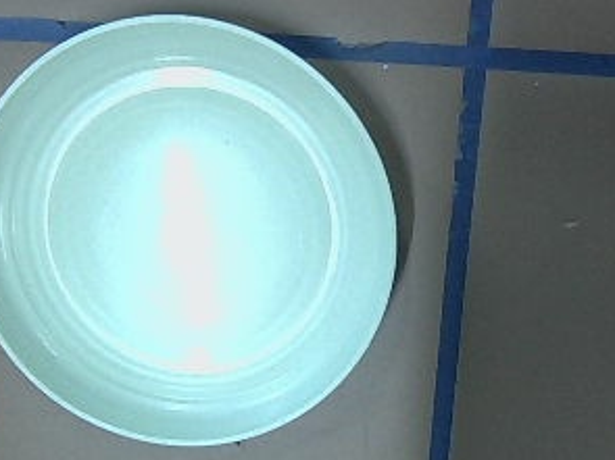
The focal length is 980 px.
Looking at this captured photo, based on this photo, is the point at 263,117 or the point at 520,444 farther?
the point at 520,444

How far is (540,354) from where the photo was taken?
0.461m

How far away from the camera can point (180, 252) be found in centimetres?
45.9

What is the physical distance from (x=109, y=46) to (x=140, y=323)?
0.129 metres

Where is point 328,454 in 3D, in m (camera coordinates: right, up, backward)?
(0.010, -0.112, -0.482)

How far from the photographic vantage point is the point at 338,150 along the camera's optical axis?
1.428 ft

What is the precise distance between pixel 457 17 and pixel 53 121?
186mm

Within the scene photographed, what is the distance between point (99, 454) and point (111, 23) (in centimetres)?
21.4

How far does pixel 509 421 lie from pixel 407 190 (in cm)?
12.5

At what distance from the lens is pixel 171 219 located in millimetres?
456

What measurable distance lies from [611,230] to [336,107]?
0.459 ft

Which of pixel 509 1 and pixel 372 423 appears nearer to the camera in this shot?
pixel 509 1

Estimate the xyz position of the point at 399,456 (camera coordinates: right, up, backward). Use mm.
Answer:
(46, -113, -479)

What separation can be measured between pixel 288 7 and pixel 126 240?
0.131m

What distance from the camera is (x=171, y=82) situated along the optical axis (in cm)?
44.0

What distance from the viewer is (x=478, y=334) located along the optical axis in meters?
0.462

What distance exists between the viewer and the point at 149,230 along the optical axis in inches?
18.05

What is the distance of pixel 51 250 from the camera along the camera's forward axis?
46.2 cm

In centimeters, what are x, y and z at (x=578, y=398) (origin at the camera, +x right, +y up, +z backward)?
(13.1, -8.2, -46.4)

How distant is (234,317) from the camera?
1.516ft
